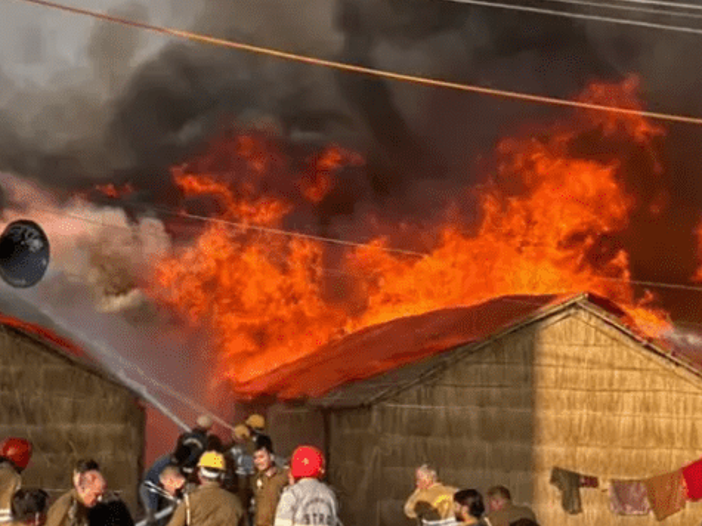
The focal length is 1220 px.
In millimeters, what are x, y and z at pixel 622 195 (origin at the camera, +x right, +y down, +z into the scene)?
(9730, -2416, 45264)

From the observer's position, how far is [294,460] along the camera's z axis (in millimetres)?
10494

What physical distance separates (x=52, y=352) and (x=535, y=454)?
377 inches

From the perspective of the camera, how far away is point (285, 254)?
40.9m

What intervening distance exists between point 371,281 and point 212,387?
7.50 m

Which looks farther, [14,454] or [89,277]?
[89,277]

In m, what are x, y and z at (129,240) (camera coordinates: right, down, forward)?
(-7.52, -0.78, 40.96)

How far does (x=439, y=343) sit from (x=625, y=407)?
388 cm

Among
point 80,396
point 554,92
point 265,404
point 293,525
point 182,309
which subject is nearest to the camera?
point 293,525

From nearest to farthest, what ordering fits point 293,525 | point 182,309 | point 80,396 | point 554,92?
point 293,525 < point 80,396 < point 182,309 < point 554,92

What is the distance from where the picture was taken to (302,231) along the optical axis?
139 ft

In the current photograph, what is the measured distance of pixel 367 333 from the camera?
1291 inches

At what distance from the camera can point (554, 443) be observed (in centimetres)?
2442

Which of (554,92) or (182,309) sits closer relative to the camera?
(182,309)

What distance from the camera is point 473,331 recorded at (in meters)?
26.6

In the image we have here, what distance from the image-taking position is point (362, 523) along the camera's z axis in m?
23.1

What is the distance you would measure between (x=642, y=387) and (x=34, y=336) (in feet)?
39.5

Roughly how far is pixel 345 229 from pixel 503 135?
7.53 meters

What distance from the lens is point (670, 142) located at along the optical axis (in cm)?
4737

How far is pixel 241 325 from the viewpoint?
38.6 m

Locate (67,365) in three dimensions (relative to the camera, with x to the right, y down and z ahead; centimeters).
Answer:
(-525, 190, 2220)

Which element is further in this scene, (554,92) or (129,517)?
(554,92)

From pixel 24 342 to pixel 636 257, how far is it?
28146 millimetres
